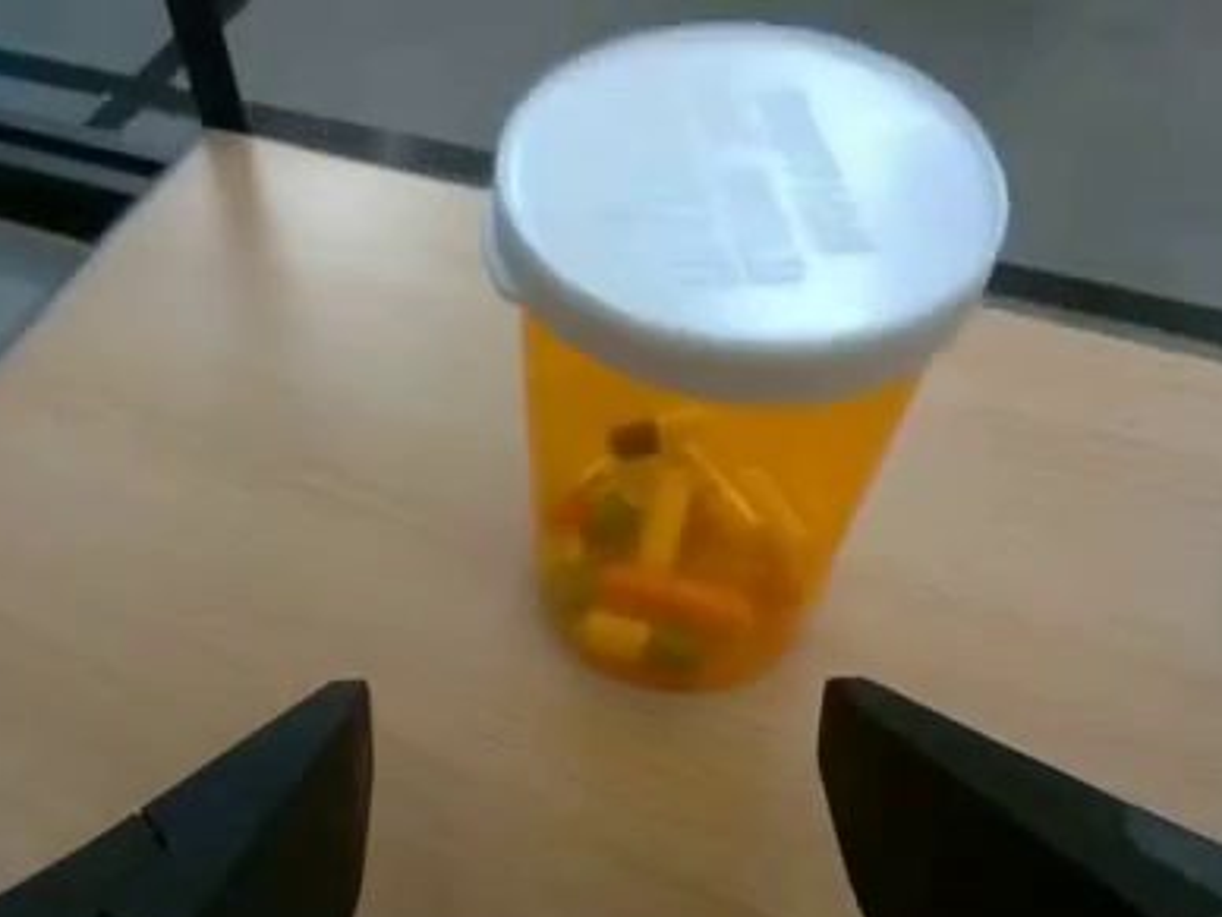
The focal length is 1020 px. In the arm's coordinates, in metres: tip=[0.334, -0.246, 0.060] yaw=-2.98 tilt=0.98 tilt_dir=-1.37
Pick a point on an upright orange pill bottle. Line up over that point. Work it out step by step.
Upright orange pill bottle: at (735, 398)
Going straight down, the gripper lands at: (618, 807)
Gap right in the image ≈ 0.009 m
Gap up in the image ≈ 0.010 m
Image right, in the arm's axes = (cos(yaw), sin(yaw)) = (cos(-2.98), sin(-2.98)) = (-0.987, -0.161)
Image up, in the arm's axes = (-sin(yaw), cos(yaw)) = (0.161, -0.987)
Move = gap right · image right + gap up · image up = 0.009 · (-0.987, -0.161) + 0.010 · (0.161, -0.987) = (-0.007, -0.011) m
Goal = tip + move = (0.334, -0.246) + (-0.007, -0.011) = (0.327, -0.257) m
Length of the move = √((-0.007)² + (-0.011)²) = 0.013 m
Lined up before the move (within 0.02 m)? 0.013 < 0.02, so yes
